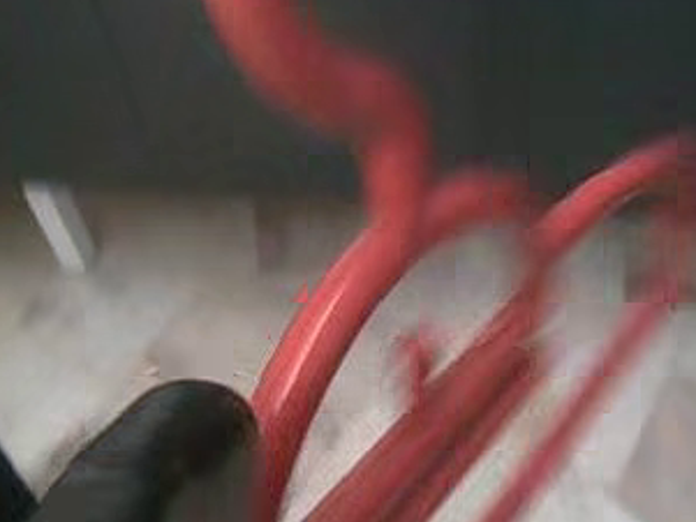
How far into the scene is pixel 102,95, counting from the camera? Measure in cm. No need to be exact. Around 107 centimetres.
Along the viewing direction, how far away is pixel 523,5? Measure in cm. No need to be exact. Around 88 centimetres.
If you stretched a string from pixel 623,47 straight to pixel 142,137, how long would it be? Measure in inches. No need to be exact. Around 21 inches.
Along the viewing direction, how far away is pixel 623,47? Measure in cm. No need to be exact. Around 87 centimetres.
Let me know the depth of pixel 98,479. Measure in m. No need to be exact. Around 0.08 metres.
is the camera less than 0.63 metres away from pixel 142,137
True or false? False.
